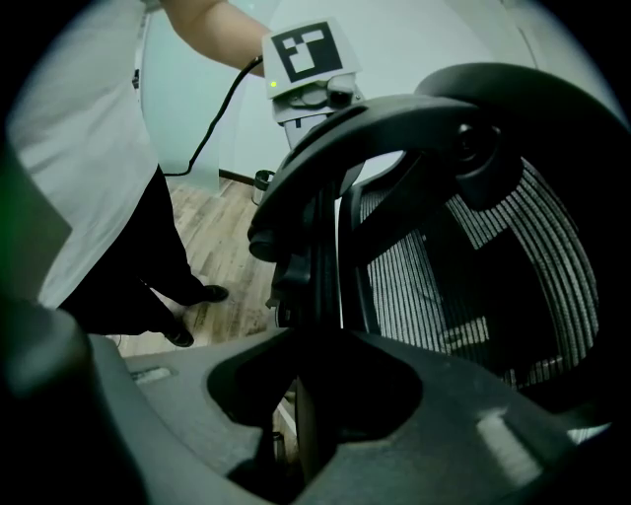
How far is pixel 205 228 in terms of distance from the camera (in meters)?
1.216

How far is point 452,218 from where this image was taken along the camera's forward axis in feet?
2.200

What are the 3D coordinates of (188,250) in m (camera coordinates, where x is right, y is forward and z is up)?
(-1.091, 1.053, 0.022)

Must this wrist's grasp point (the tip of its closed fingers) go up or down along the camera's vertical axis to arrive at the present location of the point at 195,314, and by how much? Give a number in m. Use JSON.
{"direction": "down", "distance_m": 0.399}

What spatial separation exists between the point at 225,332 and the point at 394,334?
42.69 inches

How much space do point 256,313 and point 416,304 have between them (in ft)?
3.499

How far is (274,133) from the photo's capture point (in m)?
1.229

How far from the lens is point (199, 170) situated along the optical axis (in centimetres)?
123.8

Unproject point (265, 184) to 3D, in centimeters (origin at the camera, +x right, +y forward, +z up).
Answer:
(-52.3, 144.2, 71.4)

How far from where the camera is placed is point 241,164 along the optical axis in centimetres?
147.9

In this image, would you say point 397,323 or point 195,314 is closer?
point 397,323

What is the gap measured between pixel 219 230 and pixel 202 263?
373mm

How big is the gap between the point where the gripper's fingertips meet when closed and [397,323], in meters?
0.543

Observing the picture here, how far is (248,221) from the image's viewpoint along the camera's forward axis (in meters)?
1.460

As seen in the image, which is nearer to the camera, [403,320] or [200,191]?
[403,320]

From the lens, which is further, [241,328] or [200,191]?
[200,191]

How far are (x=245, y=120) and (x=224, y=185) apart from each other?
790 mm

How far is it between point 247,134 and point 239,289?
152.4 cm

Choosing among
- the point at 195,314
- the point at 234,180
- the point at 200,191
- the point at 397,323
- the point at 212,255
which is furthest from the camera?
the point at 234,180

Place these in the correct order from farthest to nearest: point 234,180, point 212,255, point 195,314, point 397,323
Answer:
point 234,180
point 212,255
point 195,314
point 397,323

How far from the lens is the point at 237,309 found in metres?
1.024

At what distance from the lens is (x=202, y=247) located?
1.124m

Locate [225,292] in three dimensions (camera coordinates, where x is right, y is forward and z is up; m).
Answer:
(-0.689, 1.016, -0.305)

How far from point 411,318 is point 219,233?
1568 millimetres

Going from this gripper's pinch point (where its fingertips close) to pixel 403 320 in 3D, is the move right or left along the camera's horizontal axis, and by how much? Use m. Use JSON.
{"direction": "right", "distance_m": 0.357}

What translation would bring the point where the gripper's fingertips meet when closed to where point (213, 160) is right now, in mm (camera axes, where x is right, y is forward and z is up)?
(-1021, 1075, 986)

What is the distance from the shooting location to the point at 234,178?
1.609 metres
